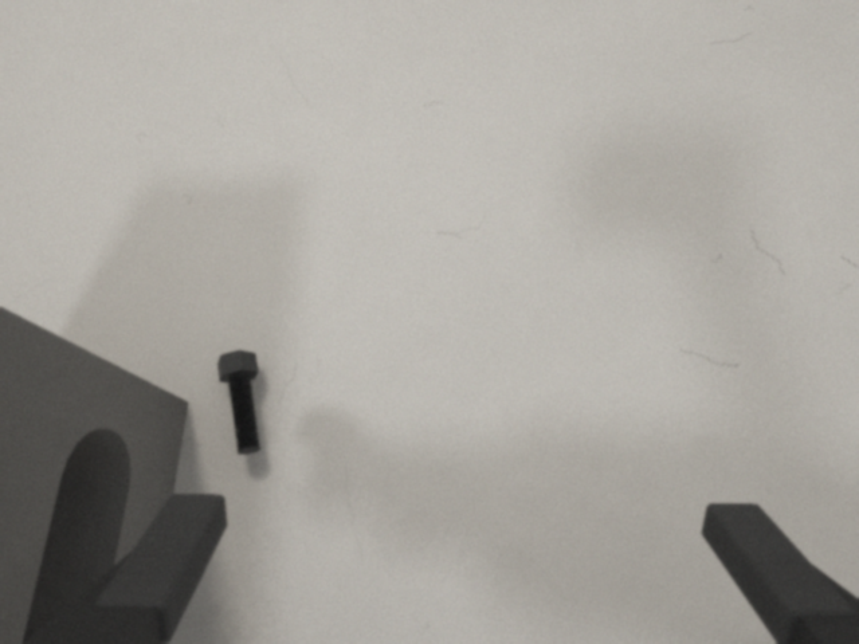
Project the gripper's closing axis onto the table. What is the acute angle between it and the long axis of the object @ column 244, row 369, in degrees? 75 deg
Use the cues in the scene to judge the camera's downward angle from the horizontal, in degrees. 69 deg
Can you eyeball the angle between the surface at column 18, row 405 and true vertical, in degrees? 0 deg
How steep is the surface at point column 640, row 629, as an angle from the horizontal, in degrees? 0 deg
